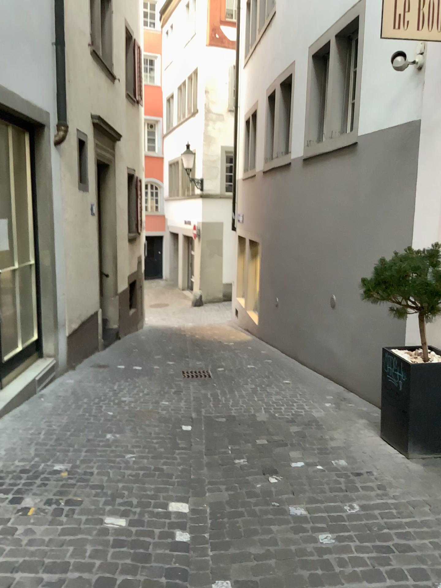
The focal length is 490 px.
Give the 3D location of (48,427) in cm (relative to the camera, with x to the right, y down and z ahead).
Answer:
(-134, 109, 385)

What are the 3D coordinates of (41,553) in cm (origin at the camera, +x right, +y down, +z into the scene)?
(-80, 119, 221)

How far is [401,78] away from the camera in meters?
4.07

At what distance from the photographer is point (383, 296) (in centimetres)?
354

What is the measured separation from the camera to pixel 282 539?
7.99 feet

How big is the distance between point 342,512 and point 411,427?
1.05 meters

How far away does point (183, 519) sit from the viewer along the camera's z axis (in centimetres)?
260

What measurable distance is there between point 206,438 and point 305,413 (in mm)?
1107

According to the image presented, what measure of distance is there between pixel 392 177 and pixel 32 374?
396 cm

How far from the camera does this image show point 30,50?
4.66 meters

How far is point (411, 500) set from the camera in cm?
282

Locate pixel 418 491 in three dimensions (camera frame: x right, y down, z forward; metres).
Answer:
(1.18, 1.21, 2.93)

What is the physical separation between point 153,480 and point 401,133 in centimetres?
343

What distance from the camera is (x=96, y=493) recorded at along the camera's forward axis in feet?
9.18

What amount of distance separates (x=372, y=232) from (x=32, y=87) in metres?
3.55

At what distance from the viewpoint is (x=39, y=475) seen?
301cm

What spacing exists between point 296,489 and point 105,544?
1178 millimetres

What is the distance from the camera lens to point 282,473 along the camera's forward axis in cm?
317
